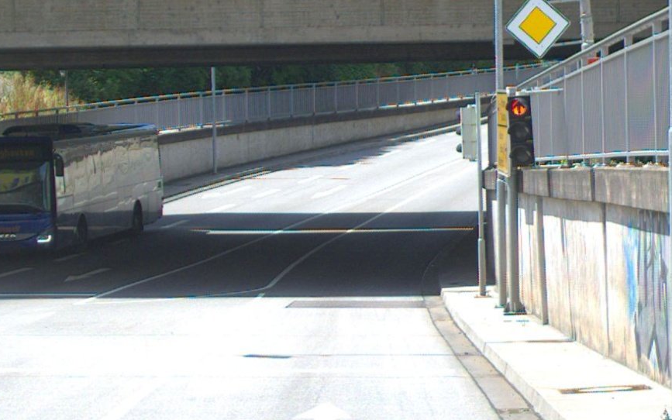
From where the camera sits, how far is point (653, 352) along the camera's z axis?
25.1m

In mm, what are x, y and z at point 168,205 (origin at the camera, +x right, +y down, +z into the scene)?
(-4595, -106, 73003)

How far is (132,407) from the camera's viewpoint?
900 inches

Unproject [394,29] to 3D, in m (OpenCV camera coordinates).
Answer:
(1.21, -3.68, 54.78)

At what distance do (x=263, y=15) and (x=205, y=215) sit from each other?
25.7 m

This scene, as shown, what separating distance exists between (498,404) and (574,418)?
2.74 metres

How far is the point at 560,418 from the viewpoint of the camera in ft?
70.5

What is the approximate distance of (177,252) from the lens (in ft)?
214

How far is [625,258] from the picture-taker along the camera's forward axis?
2749 centimetres

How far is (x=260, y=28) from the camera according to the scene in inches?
2140

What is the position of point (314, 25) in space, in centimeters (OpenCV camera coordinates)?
(-45, -377, 5452)

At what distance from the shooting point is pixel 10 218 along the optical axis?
211ft

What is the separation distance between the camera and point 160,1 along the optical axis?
54024 millimetres

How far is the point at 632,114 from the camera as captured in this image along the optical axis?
27261 millimetres

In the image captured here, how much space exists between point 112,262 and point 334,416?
40.3m
